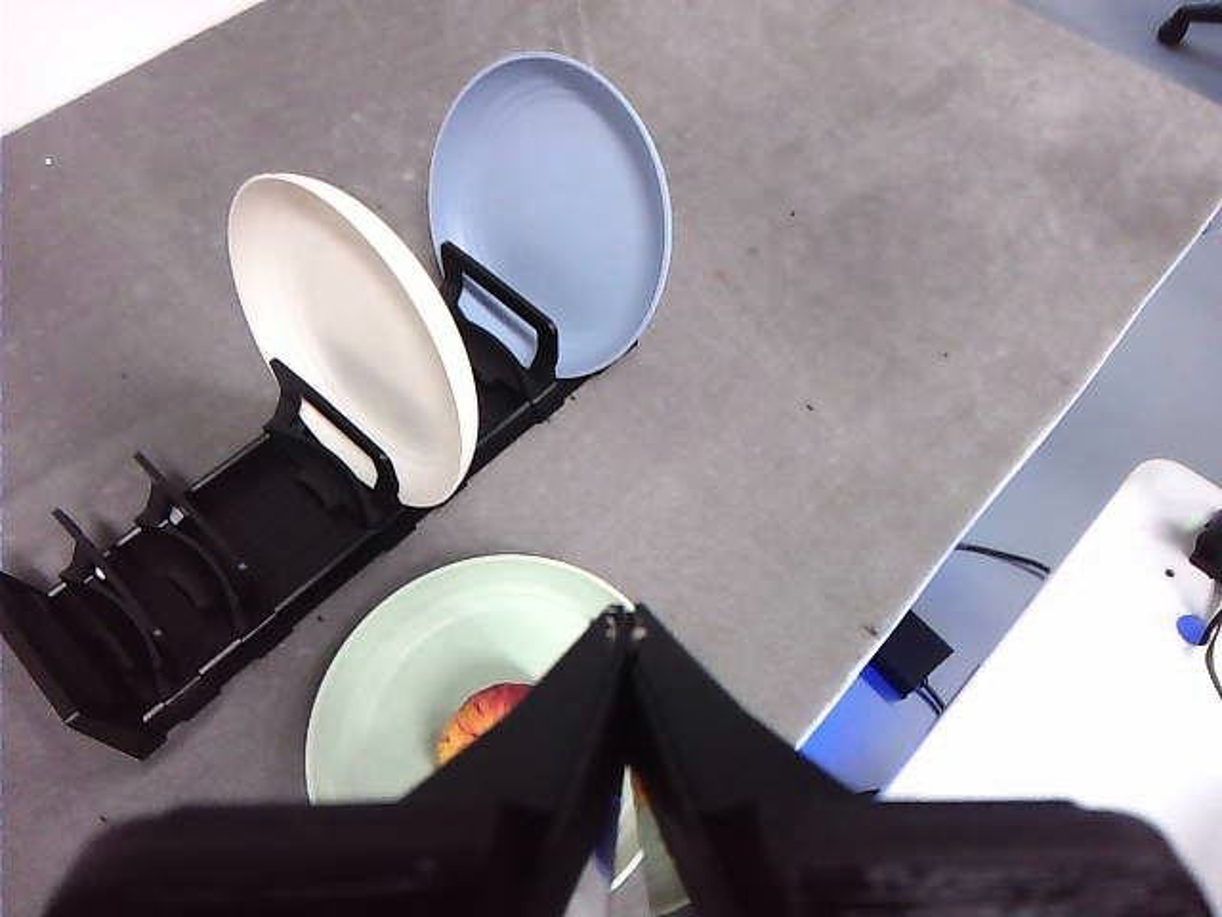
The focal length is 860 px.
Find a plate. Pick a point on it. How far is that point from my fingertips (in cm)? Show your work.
Where the fingertips would meet: pixel (625, 635), depth ≈ 13.3 cm
Plate: pixel (430, 650), depth ≈ 50.7 cm
Forward = object depth − fingertip depth = 50.7 − 13.3 = 37.4 cm
Right of the fingertips ≈ -11.4 cm
Down from the fingertips ≈ 8.4 cm
Distance = √(forward² + right² + down²) = √(37.4² + (-11.4)² + 8.4²) = 40.0 cm
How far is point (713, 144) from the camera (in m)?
0.725
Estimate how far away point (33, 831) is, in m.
0.459
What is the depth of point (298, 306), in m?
0.527
